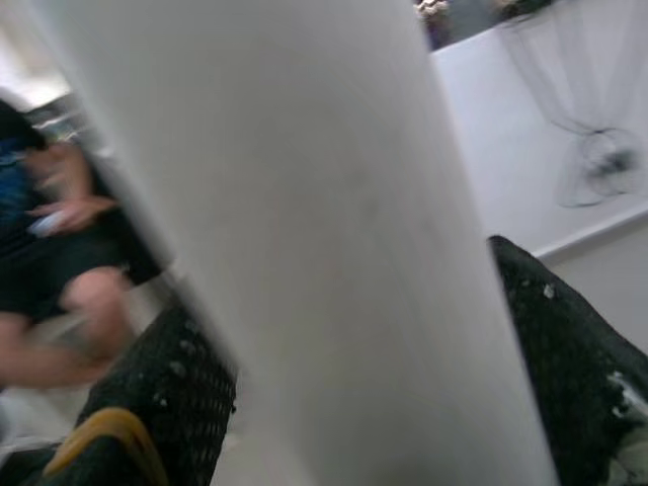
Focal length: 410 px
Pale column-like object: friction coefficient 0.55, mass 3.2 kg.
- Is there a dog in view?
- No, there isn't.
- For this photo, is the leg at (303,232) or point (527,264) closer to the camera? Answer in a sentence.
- Of the leg at (303,232) and point (527,264), nearest the camera position is the leg at (303,232).
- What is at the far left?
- A seated person.
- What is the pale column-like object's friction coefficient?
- Its friction coefficient is 0.55.
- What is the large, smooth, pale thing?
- A whitish column-like object, blurred and close up.
